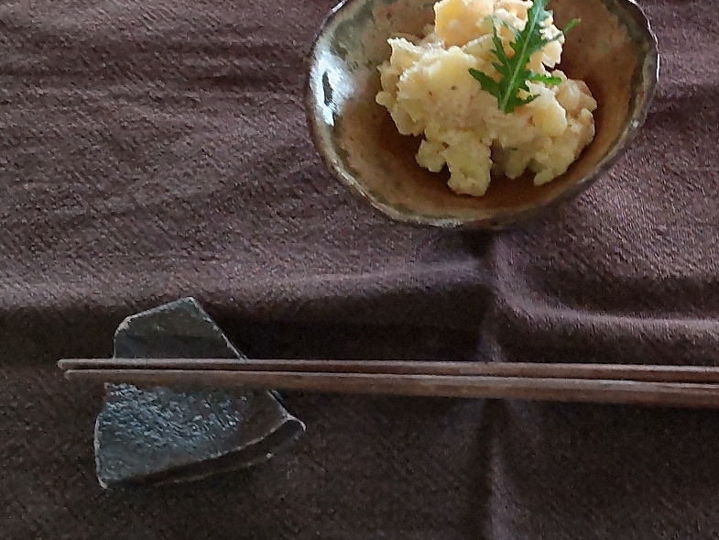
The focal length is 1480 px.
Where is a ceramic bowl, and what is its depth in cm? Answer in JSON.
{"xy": [411, 12], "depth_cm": 44.0}
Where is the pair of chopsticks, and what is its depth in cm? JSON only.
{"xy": [587, 388], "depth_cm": 37.0}
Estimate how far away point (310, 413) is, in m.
0.377
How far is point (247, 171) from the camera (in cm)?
43.2
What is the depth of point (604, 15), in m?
0.434
